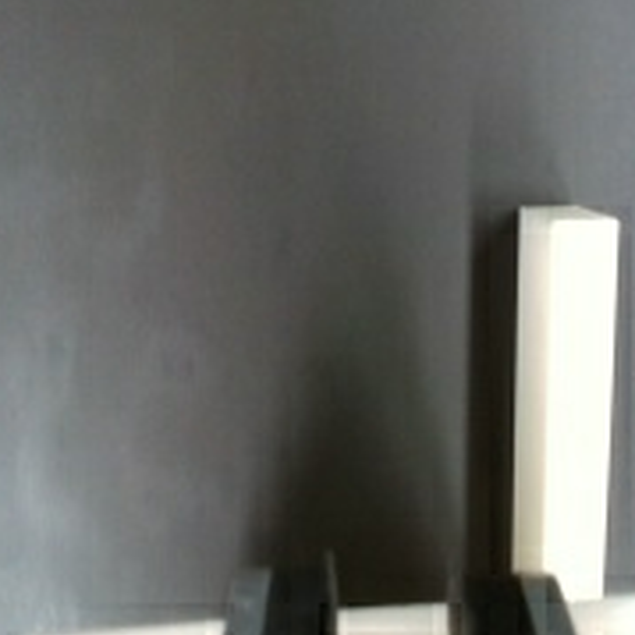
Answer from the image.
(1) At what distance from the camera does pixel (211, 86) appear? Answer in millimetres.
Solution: 195 millimeters from the camera.
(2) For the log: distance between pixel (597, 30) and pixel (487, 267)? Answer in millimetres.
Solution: I get 60 millimeters.
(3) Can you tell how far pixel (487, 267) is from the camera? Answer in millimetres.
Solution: It's 200 millimeters away.
